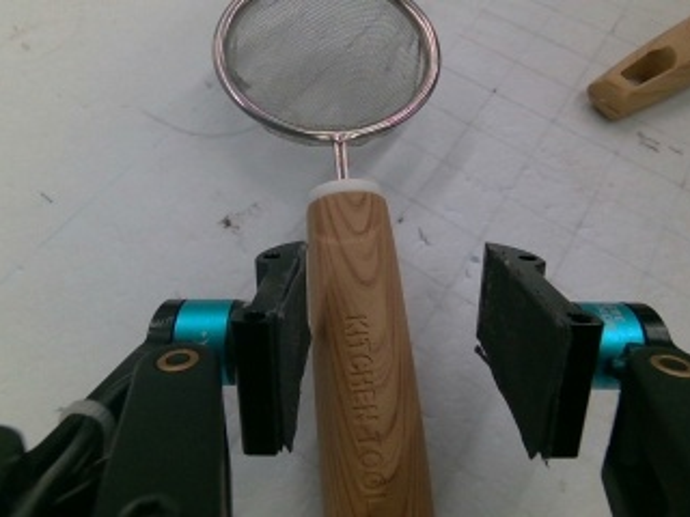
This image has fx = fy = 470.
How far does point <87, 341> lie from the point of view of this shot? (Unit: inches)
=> Roughly 4.8 in from the viewpoint.
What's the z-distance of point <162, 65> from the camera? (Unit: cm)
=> 16.9 cm or so.
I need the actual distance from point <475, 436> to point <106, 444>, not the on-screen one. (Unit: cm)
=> Somewhere around 8.6 cm.
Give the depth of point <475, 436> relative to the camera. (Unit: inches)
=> It's 4.6 in away.
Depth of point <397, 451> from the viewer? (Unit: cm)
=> About 9.4 cm.
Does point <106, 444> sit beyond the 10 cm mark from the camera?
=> No.
